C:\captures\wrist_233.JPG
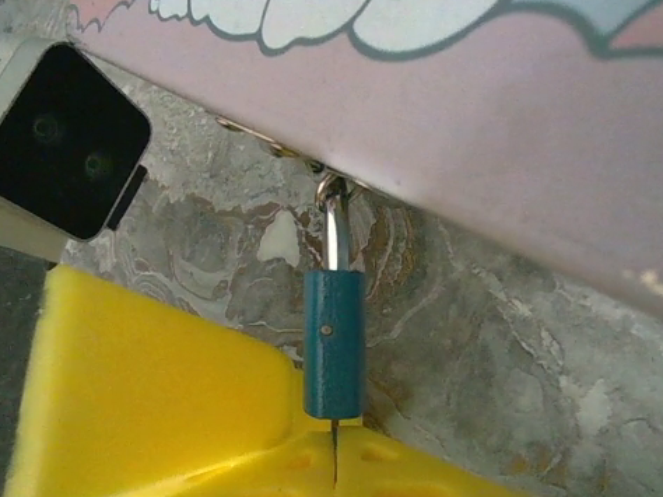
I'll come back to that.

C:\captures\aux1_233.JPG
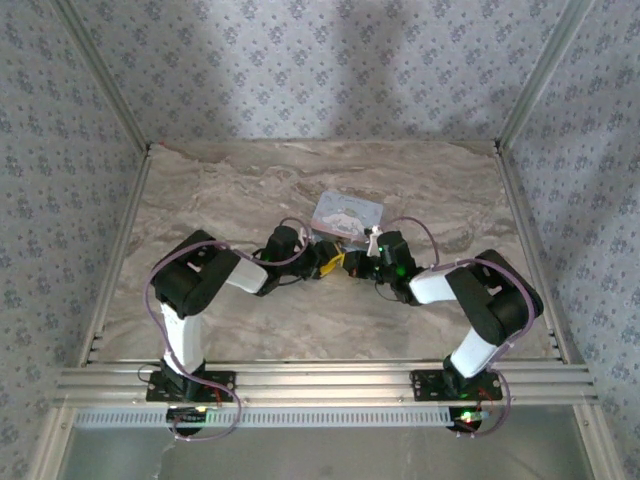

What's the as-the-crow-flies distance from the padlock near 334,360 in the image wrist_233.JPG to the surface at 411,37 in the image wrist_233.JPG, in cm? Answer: Approximately 5.2 centimeters.
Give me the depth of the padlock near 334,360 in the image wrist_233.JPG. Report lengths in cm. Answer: Approximately 9.0 centimeters.
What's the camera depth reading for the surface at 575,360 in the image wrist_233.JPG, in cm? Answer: Approximately 10.4 centimeters.
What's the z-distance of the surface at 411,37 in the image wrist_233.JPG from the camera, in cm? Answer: Approximately 6.2 centimeters.
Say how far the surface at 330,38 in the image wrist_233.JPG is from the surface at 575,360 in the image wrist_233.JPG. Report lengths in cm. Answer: Approximately 7.5 centimeters.
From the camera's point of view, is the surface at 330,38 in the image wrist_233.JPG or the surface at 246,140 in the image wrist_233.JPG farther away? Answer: The surface at 246,140 in the image wrist_233.JPG.
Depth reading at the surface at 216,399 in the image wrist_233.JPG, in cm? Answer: Approximately 8.0 centimeters.
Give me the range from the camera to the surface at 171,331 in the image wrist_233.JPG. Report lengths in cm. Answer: Approximately 8.1 centimeters.
